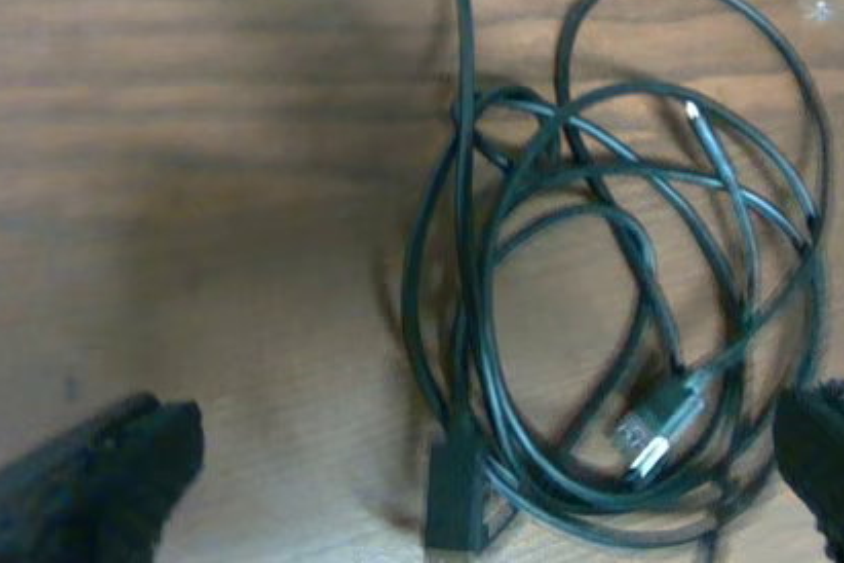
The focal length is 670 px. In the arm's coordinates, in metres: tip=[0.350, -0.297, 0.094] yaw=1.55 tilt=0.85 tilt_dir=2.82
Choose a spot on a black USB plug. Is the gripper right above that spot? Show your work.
Black USB plug: pixel (456, 490)
Going straight down, the gripper lands at: (366, 430)
Error right in the image ≈ 0.019 m
Error up in the image ≈ -0.014 m
Image right, in the arm's axes = (cos(yaw), sin(yaw)) = (cos(1.55), sin(1.55)) = (0.021, 1.000)
Image up, in the arm's axes = (-sin(yaw), cos(yaw)) = (-1.000, 0.021)
Move = error right × image right + error up × image up = 0.019 × (0.021, 1.000) + (-0.014) × (-1.000, 0.021) = (0.014, 0.019) m
Target = tip + move = (0.350, -0.297) + (0.014, 0.019) = (0.364, -0.278) m
Length of the move = √(0.014² + 0.019²) = 0.024 m
Lined up (within 0.02 m)? 0.024 ≥ 0.02, so no
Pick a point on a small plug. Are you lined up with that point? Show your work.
Small plug: pixel (654, 426)
Going straight down, the gripper lands at: (366, 430)
Error right in the image ≈ 0.085 m
Error up in the image ≈ 0.003 m
Image right, in the arm's axes = (cos(yaw), sin(yaw)) = (cos(1.55), sin(1.55)) = (0.021, 1.000)
Image up, in the arm's axes = (-sin(yaw), cos(yaw)) = (-1.000, 0.021)
Move = error right × image right + error up × image up = 0.085 × (0.021, 1.000) + 0.003 × (-1.000, 0.021) = (-0.001, 0.085) m
Target = tip + move = (0.350, -0.297) + (-0.001, 0.085) = (0.349, -0.212) m
Length of the move = √((-0.001)² + 0.085²) = 0.085 m
Lined up (within 0.02 m)? 0.085 ≥ 0.02, so no
